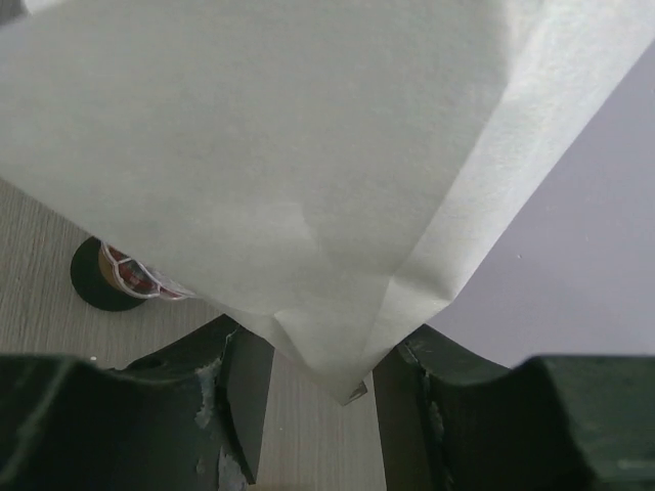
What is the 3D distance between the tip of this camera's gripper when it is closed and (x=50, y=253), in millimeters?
385

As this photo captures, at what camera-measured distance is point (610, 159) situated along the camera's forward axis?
58.6cm

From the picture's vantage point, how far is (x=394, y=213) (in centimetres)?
8.0

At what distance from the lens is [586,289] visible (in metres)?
0.576

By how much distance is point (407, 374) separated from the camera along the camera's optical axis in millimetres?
74

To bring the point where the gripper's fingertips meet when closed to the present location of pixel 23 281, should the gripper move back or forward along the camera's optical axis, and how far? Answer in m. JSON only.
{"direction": "forward", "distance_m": 0.239}

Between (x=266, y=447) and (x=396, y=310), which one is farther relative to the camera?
(x=266, y=447)

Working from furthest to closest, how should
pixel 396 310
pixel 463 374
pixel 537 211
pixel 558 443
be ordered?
pixel 537 211, pixel 396 310, pixel 463 374, pixel 558 443

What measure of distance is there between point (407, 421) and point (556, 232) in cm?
64.5

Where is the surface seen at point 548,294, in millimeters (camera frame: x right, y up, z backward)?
(337, -75, -612)

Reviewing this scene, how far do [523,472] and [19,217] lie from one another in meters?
0.490

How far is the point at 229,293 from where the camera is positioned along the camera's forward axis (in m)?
0.093

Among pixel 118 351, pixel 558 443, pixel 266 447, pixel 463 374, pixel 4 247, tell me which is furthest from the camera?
pixel 266 447

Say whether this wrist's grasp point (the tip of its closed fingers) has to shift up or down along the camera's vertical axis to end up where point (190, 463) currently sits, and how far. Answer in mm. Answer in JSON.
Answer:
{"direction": "down", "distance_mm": 17}

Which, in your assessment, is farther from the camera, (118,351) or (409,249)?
(118,351)

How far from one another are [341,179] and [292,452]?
0.559 meters

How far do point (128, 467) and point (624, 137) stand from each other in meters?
0.723

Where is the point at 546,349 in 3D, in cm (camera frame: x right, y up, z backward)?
(32.7, -15.7, -59.9)

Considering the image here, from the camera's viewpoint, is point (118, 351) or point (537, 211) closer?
point (118, 351)

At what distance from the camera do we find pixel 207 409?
0.064 m

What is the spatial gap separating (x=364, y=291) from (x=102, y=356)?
0.427 m

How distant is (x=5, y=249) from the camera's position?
0.385 metres

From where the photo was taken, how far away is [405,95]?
8.4 centimetres

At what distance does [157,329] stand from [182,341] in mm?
419

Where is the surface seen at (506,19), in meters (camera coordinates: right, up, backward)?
(0.036, 0.045, -0.080)

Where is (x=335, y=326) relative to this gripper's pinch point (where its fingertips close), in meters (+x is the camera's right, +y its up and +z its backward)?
(0.004, -0.002, 0.052)

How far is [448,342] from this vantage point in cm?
9.0
